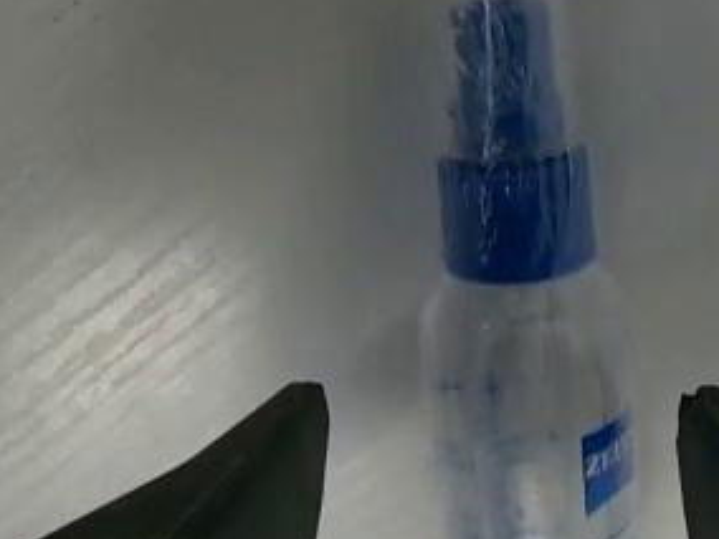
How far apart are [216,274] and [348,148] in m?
0.029

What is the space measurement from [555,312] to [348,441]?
48 millimetres

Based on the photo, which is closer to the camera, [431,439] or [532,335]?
[532,335]

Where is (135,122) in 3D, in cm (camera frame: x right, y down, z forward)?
(-3.3, -2.2, 15.5)

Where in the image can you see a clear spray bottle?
(527, 527)

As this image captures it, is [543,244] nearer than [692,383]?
Yes

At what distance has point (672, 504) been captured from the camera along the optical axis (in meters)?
0.175

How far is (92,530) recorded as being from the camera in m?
0.095

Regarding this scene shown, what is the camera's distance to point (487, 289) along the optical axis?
0.468ft

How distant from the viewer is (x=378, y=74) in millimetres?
151

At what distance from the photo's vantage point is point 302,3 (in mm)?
148

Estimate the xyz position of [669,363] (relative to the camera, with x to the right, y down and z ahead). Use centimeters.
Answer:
(5.3, 1.6, 16.6)

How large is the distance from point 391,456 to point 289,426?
50 mm

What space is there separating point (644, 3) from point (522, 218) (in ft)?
0.130

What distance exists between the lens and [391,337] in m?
0.165

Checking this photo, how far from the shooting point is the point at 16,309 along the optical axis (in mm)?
166

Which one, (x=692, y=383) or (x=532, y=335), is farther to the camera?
(x=692, y=383)

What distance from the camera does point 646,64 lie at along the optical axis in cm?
14.9
